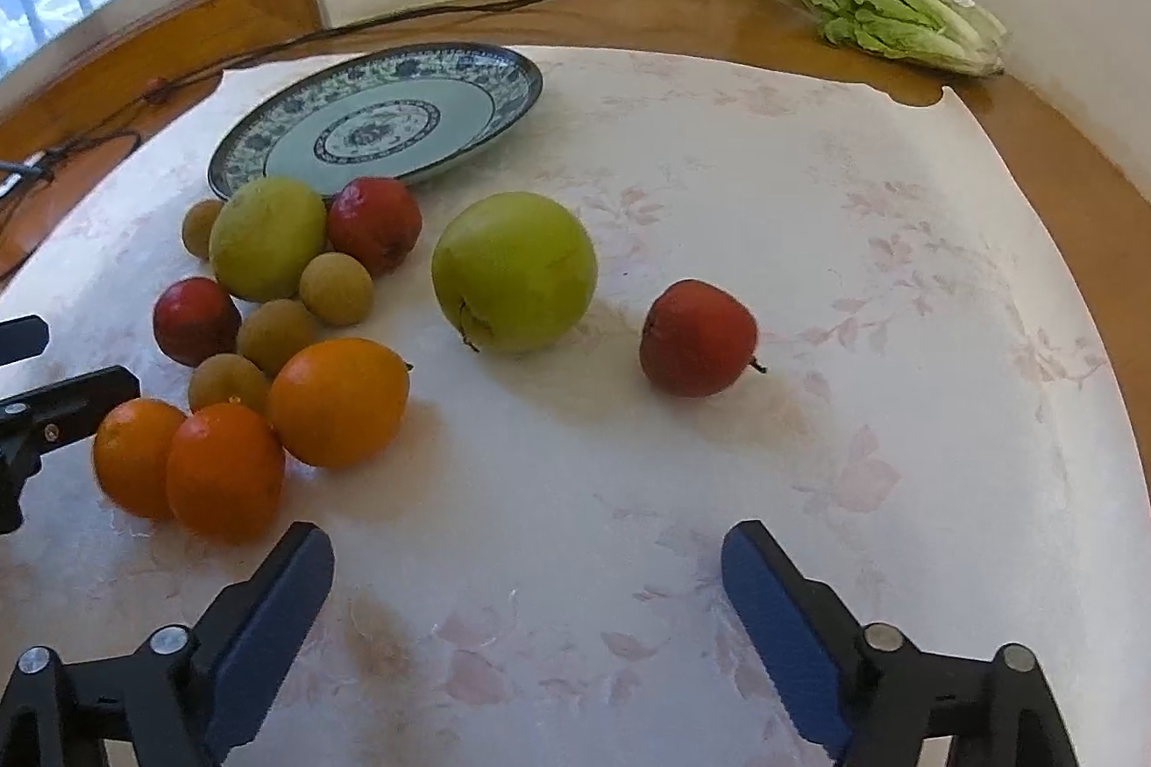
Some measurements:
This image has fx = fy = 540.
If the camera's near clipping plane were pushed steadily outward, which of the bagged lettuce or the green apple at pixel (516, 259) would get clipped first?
the green apple
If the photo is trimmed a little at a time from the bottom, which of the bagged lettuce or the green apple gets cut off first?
the green apple
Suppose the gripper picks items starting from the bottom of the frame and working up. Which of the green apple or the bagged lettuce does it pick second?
the bagged lettuce
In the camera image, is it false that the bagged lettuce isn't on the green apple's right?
yes
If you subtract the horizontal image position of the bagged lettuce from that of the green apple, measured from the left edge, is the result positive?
no
